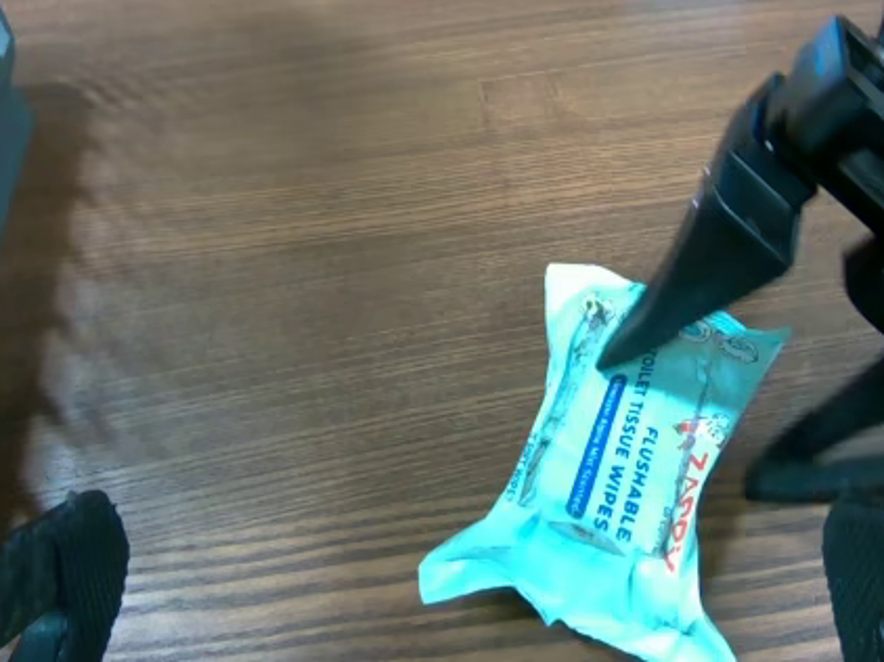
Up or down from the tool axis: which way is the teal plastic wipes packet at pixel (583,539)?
The gripper should go down.

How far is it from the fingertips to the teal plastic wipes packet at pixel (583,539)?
8.6 cm from the fingertips.

